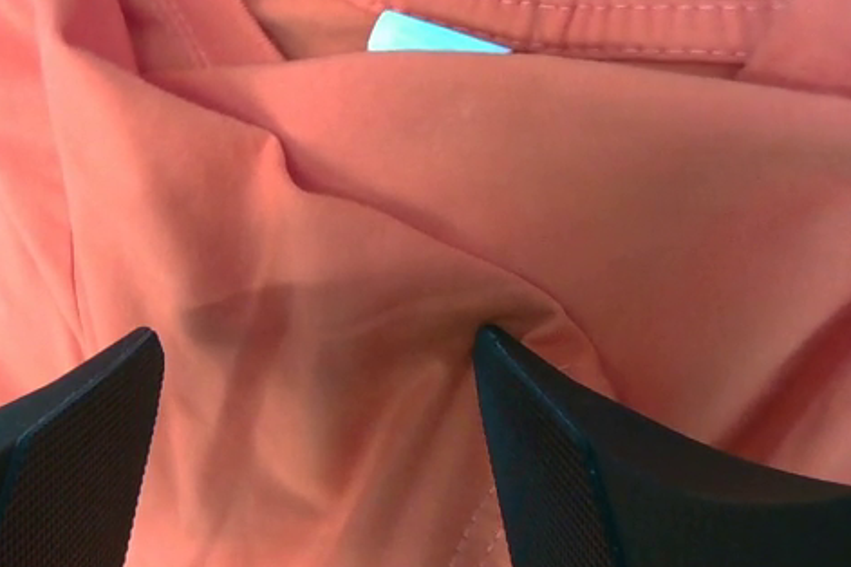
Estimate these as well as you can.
you're the gripper. is the orange t-shirt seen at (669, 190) less than 12cm from your fingertips? Return a boolean.
true
